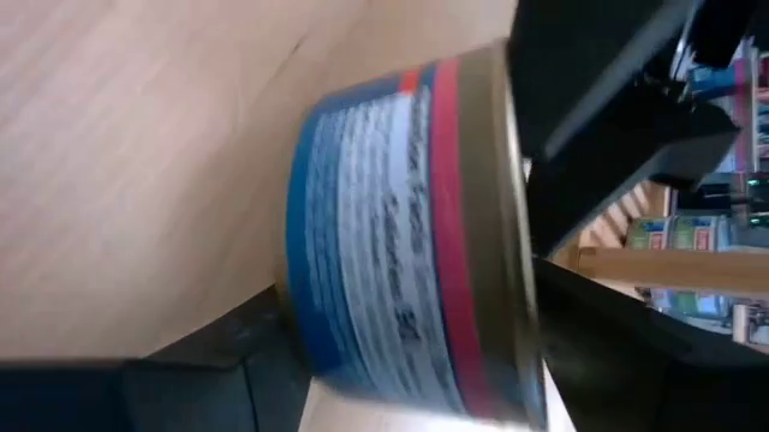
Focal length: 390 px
Prompt: How close are the fingertips to the can seen at (412, 295), distance-wise in m? Reply in plain English.
Response: Roughly 0.038 m.

